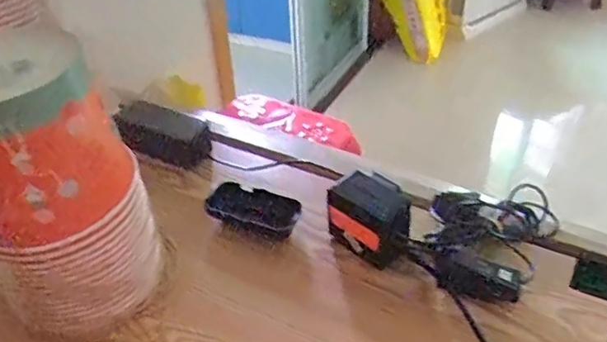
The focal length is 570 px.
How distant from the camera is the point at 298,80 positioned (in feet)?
8.264

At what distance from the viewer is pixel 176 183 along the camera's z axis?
2.310ft

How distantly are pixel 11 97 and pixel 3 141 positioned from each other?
3.4 cm

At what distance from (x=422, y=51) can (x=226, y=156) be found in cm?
190.8

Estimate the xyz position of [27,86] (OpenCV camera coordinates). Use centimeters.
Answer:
(-21.3, -6.5, 43.0)

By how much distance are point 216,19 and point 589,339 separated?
121.5 cm

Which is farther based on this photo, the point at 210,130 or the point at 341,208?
the point at 210,130

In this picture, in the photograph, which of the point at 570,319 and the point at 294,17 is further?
the point at 294,17

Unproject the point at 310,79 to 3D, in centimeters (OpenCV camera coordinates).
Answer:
(2.9, -40.3, 255.8)

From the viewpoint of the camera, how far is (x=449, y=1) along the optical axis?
264.8cm

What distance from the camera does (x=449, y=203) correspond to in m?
0.594

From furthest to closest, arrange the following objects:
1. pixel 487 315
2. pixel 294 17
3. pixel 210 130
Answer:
pixel 294 17
pixel 210 130
pixel 487 315

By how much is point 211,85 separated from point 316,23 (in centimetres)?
96.2

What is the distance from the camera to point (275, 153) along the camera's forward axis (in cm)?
77.4

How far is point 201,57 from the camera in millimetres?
1519

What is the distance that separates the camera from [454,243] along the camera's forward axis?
56.3cm

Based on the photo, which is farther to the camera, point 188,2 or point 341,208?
point 188,2

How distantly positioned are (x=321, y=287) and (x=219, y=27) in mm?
1095

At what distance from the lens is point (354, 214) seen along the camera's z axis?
584mm

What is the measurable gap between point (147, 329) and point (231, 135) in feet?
1.106

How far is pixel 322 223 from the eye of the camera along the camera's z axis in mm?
644

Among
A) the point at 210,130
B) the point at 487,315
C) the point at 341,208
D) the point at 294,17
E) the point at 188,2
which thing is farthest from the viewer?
the point at 294,17

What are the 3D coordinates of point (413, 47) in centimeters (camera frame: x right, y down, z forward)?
(48.6, -54.7, 260.0)
